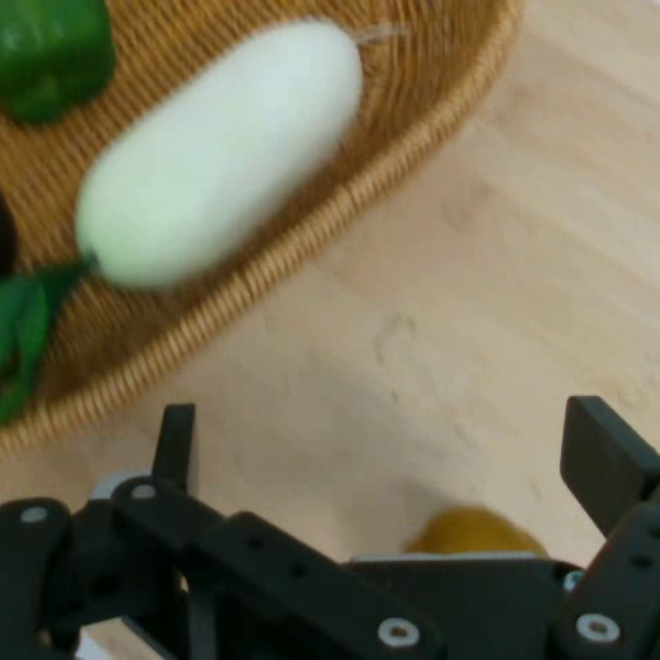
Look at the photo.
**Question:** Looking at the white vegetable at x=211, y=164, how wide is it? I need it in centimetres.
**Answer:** ~5.6 centimetres

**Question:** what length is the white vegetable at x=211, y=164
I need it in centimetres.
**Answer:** ~12.7 centimetres

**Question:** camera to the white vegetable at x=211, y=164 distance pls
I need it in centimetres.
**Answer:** ~29.0 centimetres

